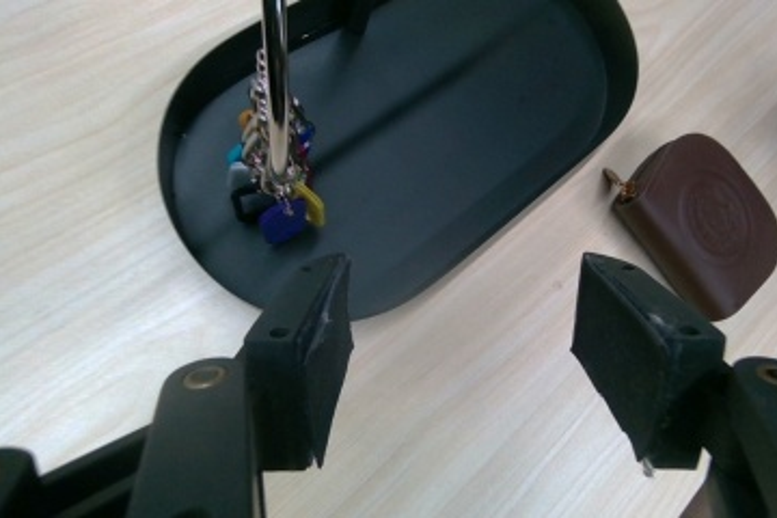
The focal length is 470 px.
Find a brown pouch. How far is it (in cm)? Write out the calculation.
Location: (689, 206)
Edges: (653, 156), (755, 290)
Size in pixels = √((755 - 653)² + (290 - 156)²) = 168 px
True size ≈ 10.5 cm
Distance from the camera = focal length · true size / size in pixels = 470 · 10.5 / 168 = 29.4 cm
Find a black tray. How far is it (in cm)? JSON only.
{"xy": [460, 102], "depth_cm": 28.2}
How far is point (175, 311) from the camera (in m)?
0.220
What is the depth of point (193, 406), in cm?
6.2
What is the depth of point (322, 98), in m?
0.258
